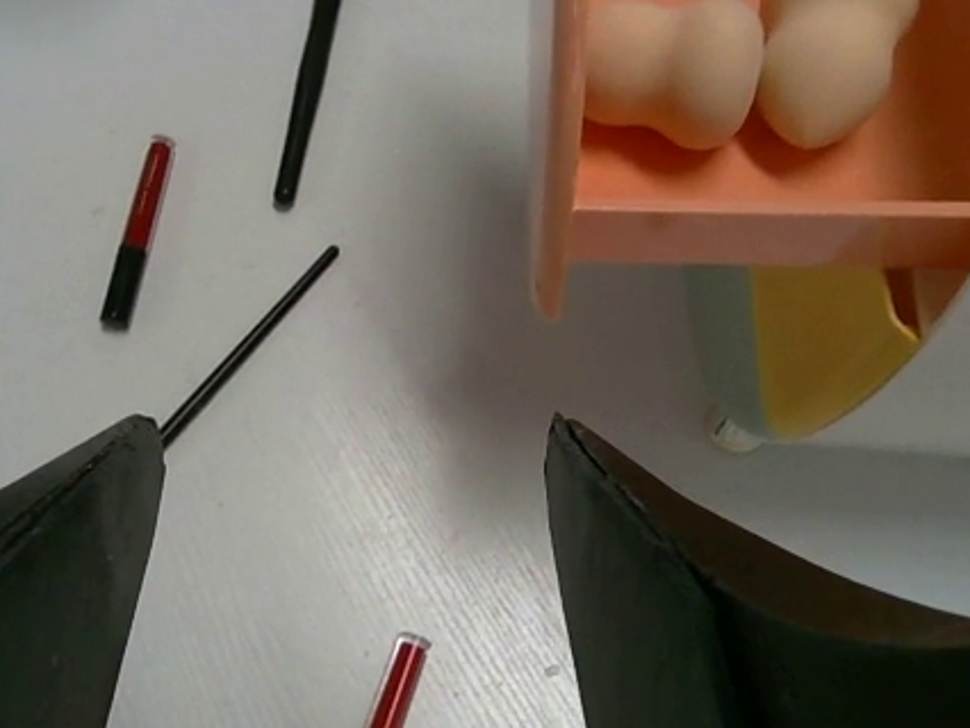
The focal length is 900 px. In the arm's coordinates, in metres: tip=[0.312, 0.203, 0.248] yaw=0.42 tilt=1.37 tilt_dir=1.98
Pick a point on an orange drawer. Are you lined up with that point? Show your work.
Orange drawer: pixel (754, 169)
Going straight down, the gripper lands at: (353, 651)
Gap right in the picture ≈ 0.108 m
Gap up in the picture ≈ 0.099 m
Picture right, in the arm's axes = (cos(yaw), sin(yaw)) = (cos(0.42), sin(0.42)) = (0.913, 0.408)
Picture up, in the arm's axes = (-sin(yaw), cos(yaw)) = (-0.408, 0.913)
Move = gap right × picture right + gap up × picture up = 0.108 × (0.913, 0.408) + 0.099 × (-0.408, 0.913) = (0.058, 0.134) m
Goal = tip + move = (0.312, 0.203) + (0.058, 0.134) = (0.370, 0.337) m
Length of the move = √(0.058² + 0.134²) = 0.146 m
Lined up (within 0.02 m)? 0.146 ≥ 0.02, so no
